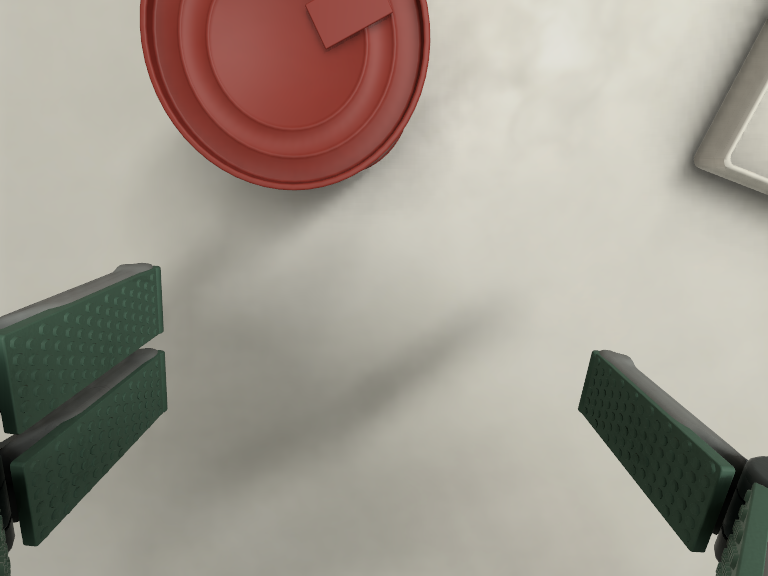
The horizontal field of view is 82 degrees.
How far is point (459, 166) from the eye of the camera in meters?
0.28

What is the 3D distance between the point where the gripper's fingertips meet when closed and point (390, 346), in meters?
0.15

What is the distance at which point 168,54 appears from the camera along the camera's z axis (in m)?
0.14

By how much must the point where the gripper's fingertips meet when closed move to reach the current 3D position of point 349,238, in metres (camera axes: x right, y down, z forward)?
(-0.020, -0.062, 0.125)

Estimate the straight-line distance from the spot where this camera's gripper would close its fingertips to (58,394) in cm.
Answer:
10.0

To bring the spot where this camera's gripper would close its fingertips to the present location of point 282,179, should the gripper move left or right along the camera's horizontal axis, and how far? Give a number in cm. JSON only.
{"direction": "left", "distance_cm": 3.2}

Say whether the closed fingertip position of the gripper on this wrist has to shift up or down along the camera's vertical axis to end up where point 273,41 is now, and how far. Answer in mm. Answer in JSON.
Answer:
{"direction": "up", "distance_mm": 108}

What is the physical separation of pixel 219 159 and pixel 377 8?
7.0 cm

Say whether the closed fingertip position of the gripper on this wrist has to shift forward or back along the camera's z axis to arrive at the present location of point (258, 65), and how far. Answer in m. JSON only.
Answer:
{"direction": "back", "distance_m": 0.028}

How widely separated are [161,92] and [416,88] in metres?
0.08

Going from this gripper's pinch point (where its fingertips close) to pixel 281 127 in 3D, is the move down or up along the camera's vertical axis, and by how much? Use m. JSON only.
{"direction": "up", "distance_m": 0.083}

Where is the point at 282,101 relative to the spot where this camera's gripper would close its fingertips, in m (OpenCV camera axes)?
(-0.031, -0.091, -0.025)

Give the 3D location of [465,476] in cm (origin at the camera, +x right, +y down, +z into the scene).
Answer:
(6.4, 14.9, 35.1)

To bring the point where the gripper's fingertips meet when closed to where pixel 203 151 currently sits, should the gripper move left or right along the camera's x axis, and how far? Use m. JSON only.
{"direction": "left", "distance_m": 0.058}

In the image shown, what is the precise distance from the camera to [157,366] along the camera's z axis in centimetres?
16.8

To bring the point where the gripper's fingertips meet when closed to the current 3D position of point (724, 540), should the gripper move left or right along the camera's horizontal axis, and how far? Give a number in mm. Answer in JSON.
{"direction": "right", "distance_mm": 88}

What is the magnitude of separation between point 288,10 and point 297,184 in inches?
2.12

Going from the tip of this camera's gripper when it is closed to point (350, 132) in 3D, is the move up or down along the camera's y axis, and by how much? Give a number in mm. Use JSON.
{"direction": "up", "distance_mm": 81}

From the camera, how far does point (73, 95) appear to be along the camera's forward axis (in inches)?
10.85

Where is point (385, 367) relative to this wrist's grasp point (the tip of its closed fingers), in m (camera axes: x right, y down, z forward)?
(0.004, 0.030, 0.152)
